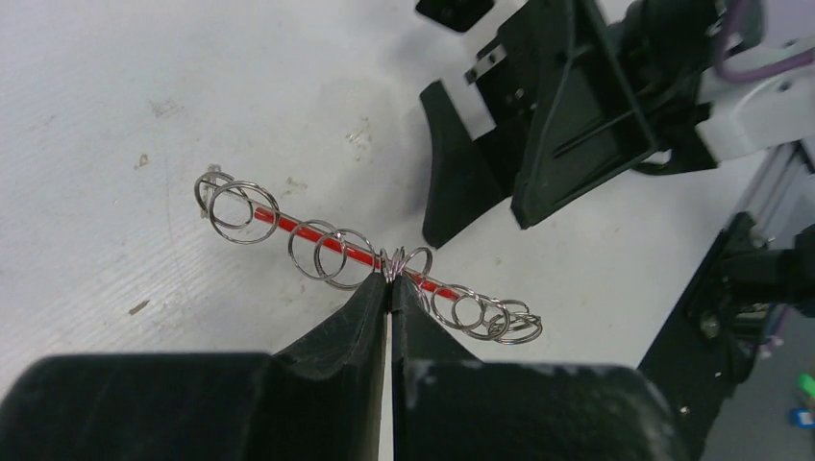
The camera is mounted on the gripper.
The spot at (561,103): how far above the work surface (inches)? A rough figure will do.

6 in

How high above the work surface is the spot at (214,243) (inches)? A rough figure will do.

0 in

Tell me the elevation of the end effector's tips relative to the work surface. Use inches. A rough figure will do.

6 in

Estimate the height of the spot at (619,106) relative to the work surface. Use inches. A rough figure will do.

7 in

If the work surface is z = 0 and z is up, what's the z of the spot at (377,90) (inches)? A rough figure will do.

0 in

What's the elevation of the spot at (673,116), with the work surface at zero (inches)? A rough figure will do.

5 in

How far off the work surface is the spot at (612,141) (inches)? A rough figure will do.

6 in

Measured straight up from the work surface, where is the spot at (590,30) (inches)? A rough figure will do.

7 in

